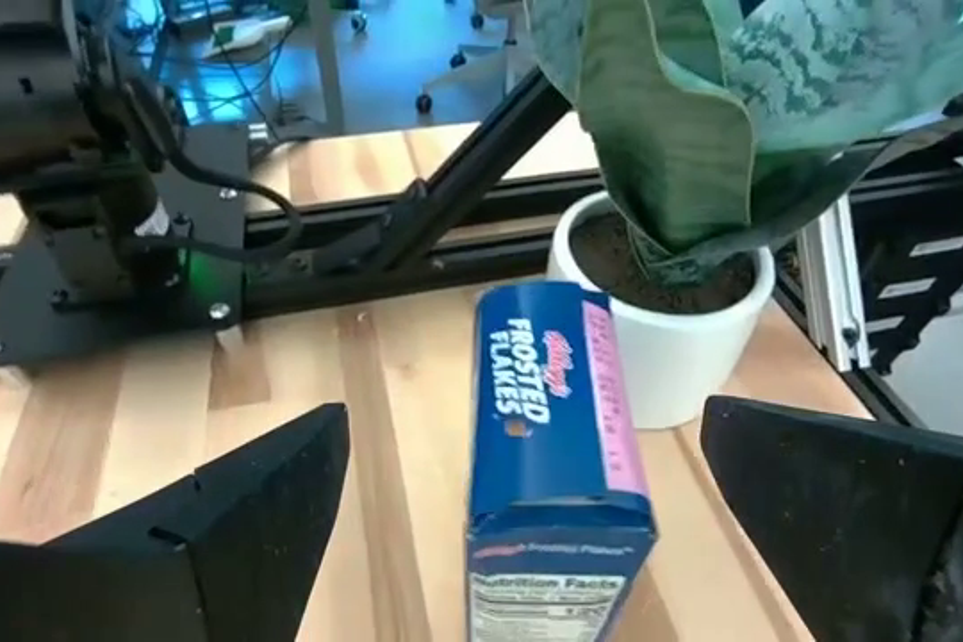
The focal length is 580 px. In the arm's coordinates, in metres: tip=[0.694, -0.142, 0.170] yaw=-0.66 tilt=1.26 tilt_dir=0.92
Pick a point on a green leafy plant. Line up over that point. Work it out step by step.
Green leafy plant: pixel (732, 109)
Going straight down, the gripper lands at: (519, 499)
Offset right in the image ≈ 0.057 m
Offset up in the image ≈ 0.077 m
Image right, in the arm's axes = (cos(yaw), sin(yaw)) = (cos(-0.66), sin(-0.66)) = (0.790, -0.613)
Image up, in the arm's axes = (-sin(yaw), cos(yaw)) = (0.613, 0.790)
Move = offset right * image right + offset up * image up = 0.057 * (0.790, -0.613) + 0.077 * (0.613, 0.790) = (0.092, 0.026) m
New position = tip + move = (0.694, -0.142) + (0.092, 0.026) = (0.786, -0.116) m
Distance to move = sqrt(0.092^2 + 0.026^2) = 0.096 m
Lined up before moving (within 0.02 m)? 0.096 >= 0.02, so no
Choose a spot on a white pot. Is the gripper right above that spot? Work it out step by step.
White pot: pixel (682, 314)
Going straight down, the gripper lands at: (519, 499)
Offset right in the image ≈ 0.081 m
Offset up in the image ≈ 0.130 m
Image right, in the arm's axes = (cos(yaw), sin(yaw)) = (cos(-0.66), sin(-0.66)) = (0.790, -0.613)
Image up, in the arm's axes = (-sin(yaw), cos(yaw)) = (0.613, 0.790)
Move = offset right * image right + offset up * image up = 0.081 * (0.790, -0.613) + 0.130 * (0.613, 0.790) = (0.144, 0.053) m
New position = tip + move = (0.694, -0.142) + (0.144, 0.053) = (0.838, -0.089) m
Distance to move = sqrt(0.144^2 + 0.053^2) = 0.153 m
Lined up (within 0.02 m)? 0.153 >= 0.02, so no
